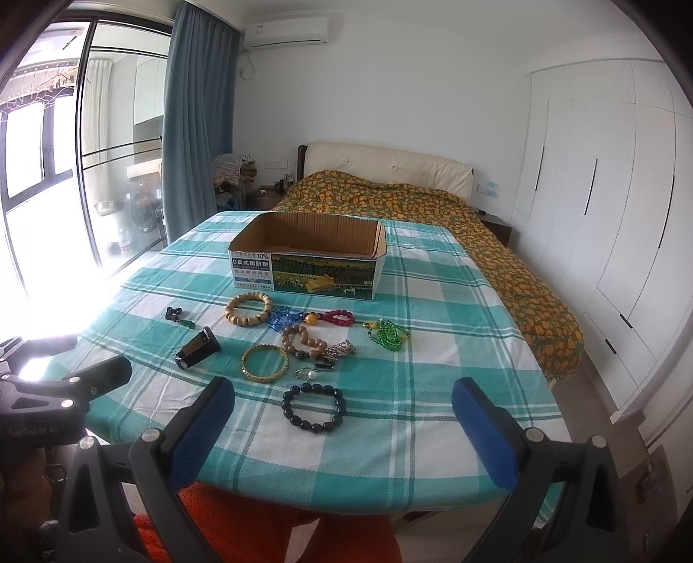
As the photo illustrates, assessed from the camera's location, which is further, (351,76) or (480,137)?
(480,137)

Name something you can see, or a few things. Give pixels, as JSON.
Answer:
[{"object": "thin gold bangle", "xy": [264, 362]}]

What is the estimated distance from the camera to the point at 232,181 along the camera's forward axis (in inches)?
86.74

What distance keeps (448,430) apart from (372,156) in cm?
246.4

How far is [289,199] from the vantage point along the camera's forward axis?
2138 millimetres

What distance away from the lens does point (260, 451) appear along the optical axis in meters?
0.24

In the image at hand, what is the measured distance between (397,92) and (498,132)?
113.3 centimetres

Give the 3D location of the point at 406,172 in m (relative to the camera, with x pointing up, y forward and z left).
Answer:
(1.193, 2.253, -0.607)

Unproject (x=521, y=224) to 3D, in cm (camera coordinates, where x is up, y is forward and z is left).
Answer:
(81.0, 230.2, -193.7)

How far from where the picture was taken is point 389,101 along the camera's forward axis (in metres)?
2.03

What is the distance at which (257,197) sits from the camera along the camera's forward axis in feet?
8.14

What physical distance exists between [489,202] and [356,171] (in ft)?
4.95

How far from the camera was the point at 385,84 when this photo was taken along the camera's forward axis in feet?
6.32

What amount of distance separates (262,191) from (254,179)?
28.2cm

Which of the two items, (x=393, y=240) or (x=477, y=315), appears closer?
(x=477, y=315)

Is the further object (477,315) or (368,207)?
(368,207)

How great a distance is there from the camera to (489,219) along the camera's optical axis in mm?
2327

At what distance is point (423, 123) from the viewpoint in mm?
2114
